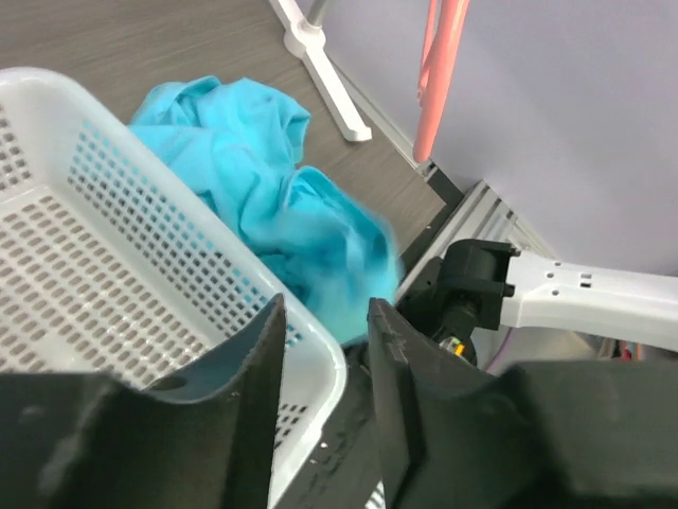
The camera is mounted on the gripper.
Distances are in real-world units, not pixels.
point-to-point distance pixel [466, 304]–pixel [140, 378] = 29.7 centimeters
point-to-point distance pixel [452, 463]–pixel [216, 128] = 44.7 centimeters
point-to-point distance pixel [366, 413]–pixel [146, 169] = 31.3 centimeters
